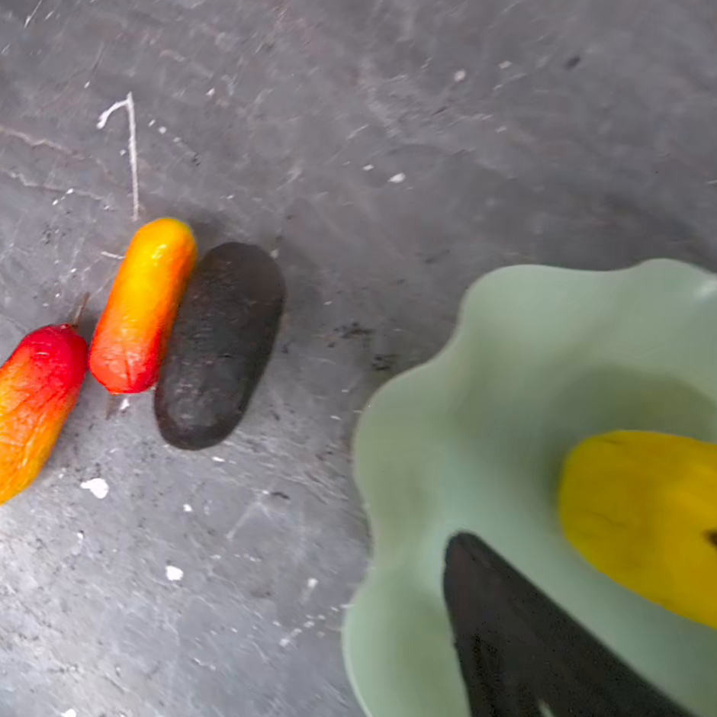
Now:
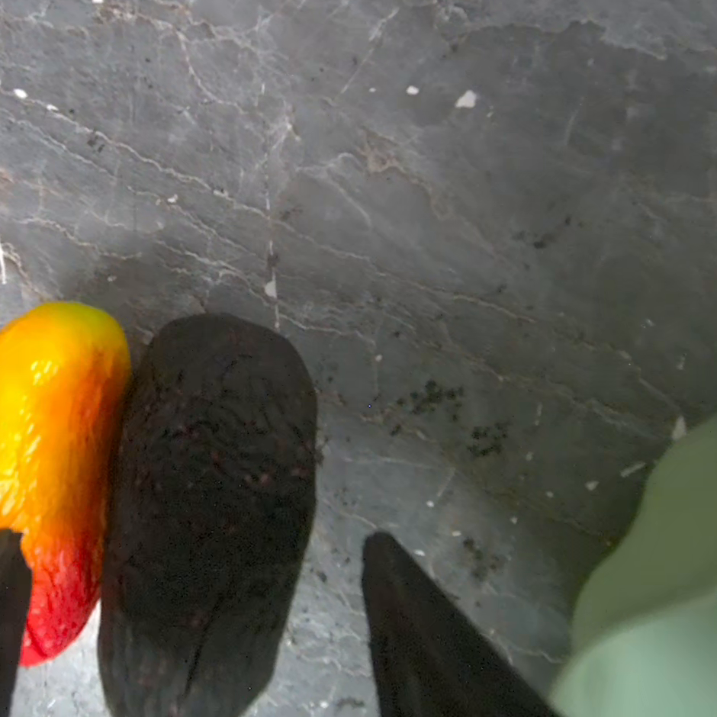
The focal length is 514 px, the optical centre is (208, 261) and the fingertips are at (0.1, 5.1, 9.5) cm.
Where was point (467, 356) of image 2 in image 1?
[378, 313]
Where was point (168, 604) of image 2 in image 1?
[197, 352]
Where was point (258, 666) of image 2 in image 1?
[234, 401]
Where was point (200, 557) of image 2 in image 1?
[217, 331]
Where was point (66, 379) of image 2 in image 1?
[169, 252]
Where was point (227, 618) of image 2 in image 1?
[224, 366]
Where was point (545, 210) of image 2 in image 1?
[434, 244]
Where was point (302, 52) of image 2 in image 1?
[311, 137]
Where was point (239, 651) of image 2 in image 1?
[227, 383]
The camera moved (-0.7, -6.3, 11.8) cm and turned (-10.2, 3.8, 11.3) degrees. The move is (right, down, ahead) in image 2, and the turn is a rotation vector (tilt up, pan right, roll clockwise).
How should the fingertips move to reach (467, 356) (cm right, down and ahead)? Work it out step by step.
In image 1: (378, 313)
Lens distortion: small
Corrected for the turn = (378, 313) rotated by (10.2, -3.8, -11.3) degrees = (339, 191)
Shift in y = 191 - 356 = -165 px
Pixels from centre = 191 - 261 = -70 px
Depth = (focal length * move down - pixels from centre * move ahead) / shift = (514 * (-6.3) - (-70) * 11.8) / (-165) = (-3238.2 - (-826)) / (-165) = -2412.2 / (-165) = 14.6 cm
Right of the camera ~ 7.4 cm
Down from the camera ~ 2.5 cm
From the fingertips = (right, down, depth) - fingertips = (7.4, 2.5, 14.6) - (0.1, 5.1, 9.5) = (7.3, -2.6, 5.1) cm
Between the fingers? no
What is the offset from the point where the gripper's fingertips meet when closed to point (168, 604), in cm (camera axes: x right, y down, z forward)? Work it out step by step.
In image 1: (197, 352)
Lens distortion: small
Corrected for the turn = (197, 352) rotated by (10.2, -3.8, -11.3) degrees = (172, 264)
Shift in y = 264 - 604 = -340 px
Pixels from centre = 264 - 261 = 3 px
Depth = (focal length * move down - pixels from centre * move ahead) / shift = (514 * (-6.3) - 3 * 11.8) / (-340) = (-3238.2 - 35.4) / (-340) = -3273.6 / (-340) = 9.6 cm
Right of the camera ~ -0.8 cm
Down from the camera ~ 6.0 cm
From the fingertips = (right, down, depth) - fingertips = (-0.8, 6.0, 9.6) - (0.1, 5.1, 9.5) = (-0.9, 0.9, 0.1) cm
Between the fingers? yes
